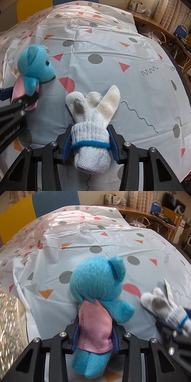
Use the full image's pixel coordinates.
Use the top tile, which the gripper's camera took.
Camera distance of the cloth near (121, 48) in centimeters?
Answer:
Approximately 20.3 cm.
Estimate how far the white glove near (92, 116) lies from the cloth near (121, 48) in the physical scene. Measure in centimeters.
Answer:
My estimate is 18.9 cm.
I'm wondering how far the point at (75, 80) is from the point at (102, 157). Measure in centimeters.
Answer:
Roughly 12.4 cm.
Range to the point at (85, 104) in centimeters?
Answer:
The camera is 11.6 cm from the point at (85, 104).
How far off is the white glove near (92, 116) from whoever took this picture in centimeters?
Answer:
Its depth is about 10.8 cm.
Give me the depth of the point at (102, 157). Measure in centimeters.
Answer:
Close to 7.2 cm.
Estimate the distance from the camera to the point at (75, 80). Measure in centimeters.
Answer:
About 15.1 cm.
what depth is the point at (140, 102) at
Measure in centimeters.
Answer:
Roughly 14.3 cm.
